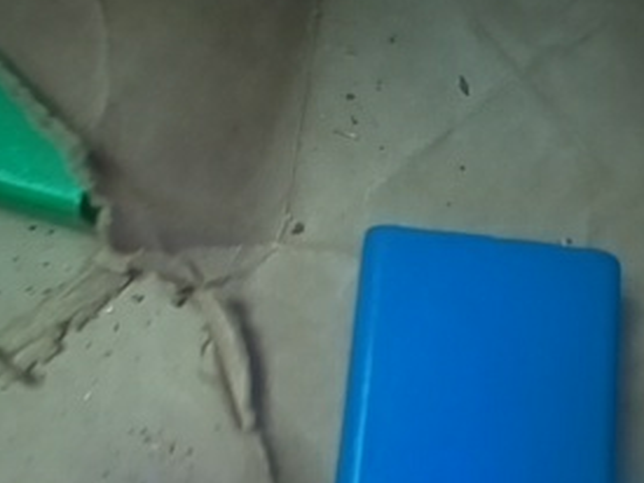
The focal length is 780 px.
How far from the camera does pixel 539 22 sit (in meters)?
0.108

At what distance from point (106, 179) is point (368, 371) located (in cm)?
3.8

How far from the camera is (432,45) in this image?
11.2cm

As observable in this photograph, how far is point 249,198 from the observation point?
0.104m

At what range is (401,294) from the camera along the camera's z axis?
3.50 inches

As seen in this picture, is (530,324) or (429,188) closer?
(530,324)

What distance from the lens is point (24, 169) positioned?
9.3cm

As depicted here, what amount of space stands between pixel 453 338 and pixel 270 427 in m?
0.029

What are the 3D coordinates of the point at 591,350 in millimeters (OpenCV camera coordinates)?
(31, 12, 89)

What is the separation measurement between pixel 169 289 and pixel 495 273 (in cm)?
4.4

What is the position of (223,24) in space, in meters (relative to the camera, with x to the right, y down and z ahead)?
(-0.013, -0.028, 0.102)

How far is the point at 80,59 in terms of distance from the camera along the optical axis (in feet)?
0.300

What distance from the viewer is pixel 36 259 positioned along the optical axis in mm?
108

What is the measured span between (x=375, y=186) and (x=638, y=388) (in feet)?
0.146

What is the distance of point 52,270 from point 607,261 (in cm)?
7.3

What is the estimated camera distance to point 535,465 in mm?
85

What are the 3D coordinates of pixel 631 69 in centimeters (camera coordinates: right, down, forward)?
(4.1, -2.3, 10.5)

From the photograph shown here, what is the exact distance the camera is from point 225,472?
0.102 meters

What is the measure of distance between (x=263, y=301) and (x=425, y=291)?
2.5 centimetres

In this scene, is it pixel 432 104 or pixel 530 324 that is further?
pixel 432 104
